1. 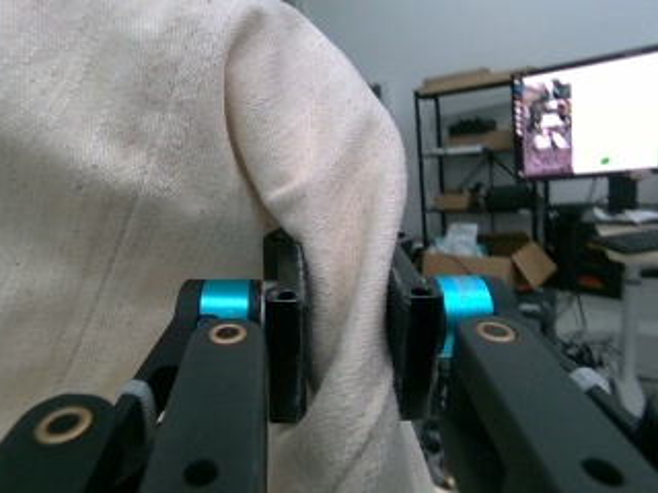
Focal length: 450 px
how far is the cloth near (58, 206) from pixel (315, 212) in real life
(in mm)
88
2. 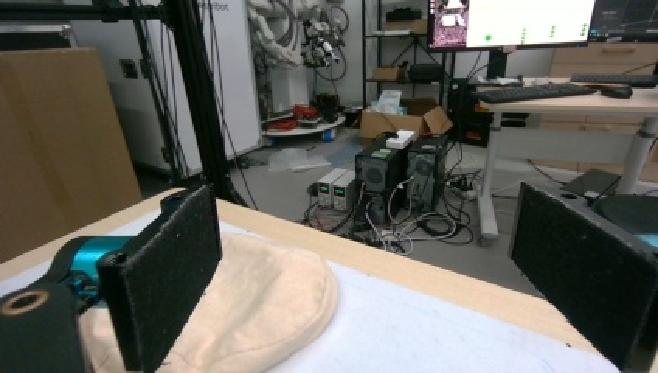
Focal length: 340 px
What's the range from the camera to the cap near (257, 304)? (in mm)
321
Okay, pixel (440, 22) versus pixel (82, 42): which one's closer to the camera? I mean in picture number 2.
pixel (440, 22)
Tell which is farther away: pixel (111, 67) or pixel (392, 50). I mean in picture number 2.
pixel (392, 50)
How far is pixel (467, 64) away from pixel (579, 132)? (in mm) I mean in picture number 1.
1817
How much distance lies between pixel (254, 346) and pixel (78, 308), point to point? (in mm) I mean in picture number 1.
103
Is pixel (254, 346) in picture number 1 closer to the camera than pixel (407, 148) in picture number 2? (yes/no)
Yes
